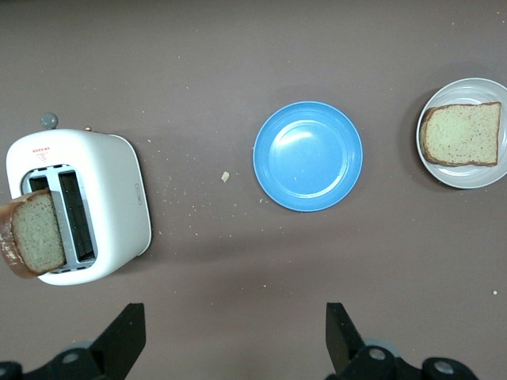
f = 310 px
| the toaster located at (90, 170) depth along approach from the jaw tips | 0.265 meters |
| forward fingertip travel left to the blue plate located at (306, 148) | 0.416 meters |
| the blue plate located at (306, 148) side relative to gripper (left/right) | right |
